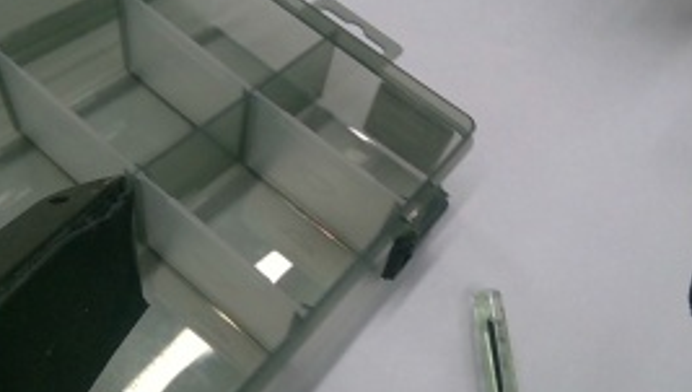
camera to the point at (320,157) distance pls
Answer: It's about 184 mm away.
distance the point at (19,318) and the point at (244,305)
Answer: The distance is about 105 mm.
What depth does the camera see the point at (244,305) at?
Answer: About 168 mm.
Check which of the point at (19,318) and the point at (244,245) is farther from the camera.
Answer: The point at (244,245).
Is the point at (488,14) at a shallower depth than the point at (620,320)? Answer yes or no.
Answer: no
How far does the point at (405,58) lie from the point of view of this shot?
Answer: About 278 mm from the camera.
